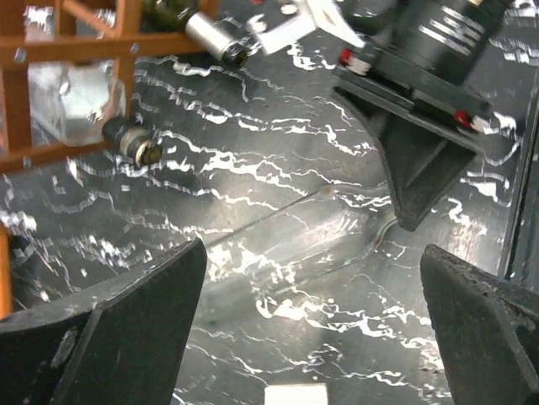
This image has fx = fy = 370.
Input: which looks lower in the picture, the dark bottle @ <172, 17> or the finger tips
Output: The finger tips.
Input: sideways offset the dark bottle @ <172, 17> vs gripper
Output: Left 15.5 centimeters.
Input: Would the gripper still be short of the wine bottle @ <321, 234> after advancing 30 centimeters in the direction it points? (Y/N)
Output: N.
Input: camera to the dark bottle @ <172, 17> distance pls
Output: 39.5 centimeters.
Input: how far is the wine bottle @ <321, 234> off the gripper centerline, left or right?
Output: Right 0.8 centimeters.
